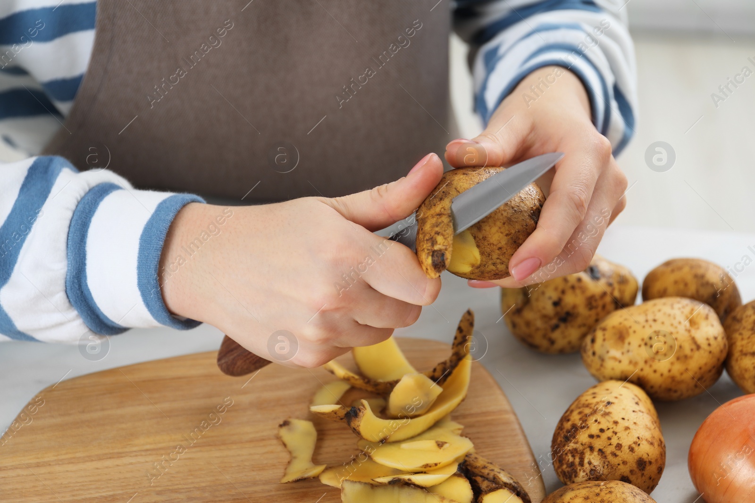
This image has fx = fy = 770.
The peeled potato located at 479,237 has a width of 5.4 centimeters.
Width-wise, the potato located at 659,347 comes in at 5.4 centimeters.
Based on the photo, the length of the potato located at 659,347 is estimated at 7.9 centimeters.
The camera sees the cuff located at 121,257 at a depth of 39.3 centimeters.
